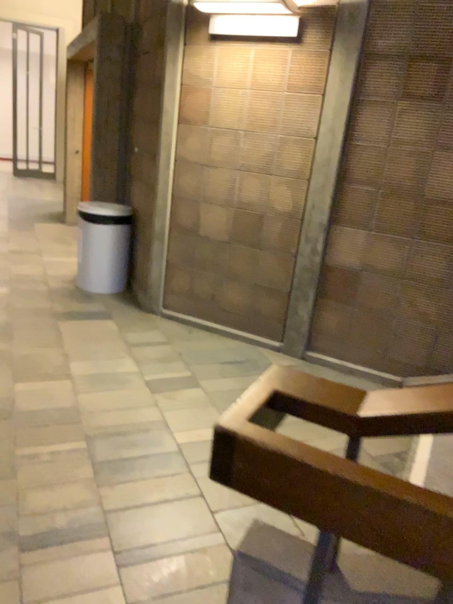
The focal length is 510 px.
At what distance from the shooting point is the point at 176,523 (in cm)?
191

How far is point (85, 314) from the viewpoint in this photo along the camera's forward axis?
12.7 ft

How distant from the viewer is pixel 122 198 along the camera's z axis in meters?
4.74

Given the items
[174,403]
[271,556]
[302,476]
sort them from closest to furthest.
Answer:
[302,476] → [271,556] → [174,403]

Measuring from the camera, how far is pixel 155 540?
5.97ft

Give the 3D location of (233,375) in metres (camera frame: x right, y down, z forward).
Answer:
(0.05, 0.50, 3.17)

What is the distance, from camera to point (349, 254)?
3.23 metres

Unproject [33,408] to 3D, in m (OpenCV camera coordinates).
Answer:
(-0.97, 0.57, 2.55)

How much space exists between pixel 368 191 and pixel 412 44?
82 centimetres

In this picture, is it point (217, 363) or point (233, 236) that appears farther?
point (233, 236)

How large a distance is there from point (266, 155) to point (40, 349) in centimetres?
192

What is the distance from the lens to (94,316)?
3857mm

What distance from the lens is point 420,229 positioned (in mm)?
2996

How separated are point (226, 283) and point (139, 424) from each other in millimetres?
1441

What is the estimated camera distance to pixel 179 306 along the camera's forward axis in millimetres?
3922

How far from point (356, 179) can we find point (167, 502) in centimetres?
215

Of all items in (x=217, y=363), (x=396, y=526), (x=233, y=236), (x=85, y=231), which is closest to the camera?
(x=396, y=526)

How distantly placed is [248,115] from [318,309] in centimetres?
136

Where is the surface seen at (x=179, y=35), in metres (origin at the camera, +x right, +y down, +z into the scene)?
(-0.31, -1.74, 3.38)

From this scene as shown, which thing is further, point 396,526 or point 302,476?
point 302,476

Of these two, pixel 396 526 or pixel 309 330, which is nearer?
pixel 396 526

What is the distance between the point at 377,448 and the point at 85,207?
3.00 metres

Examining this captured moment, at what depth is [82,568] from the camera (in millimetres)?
1674
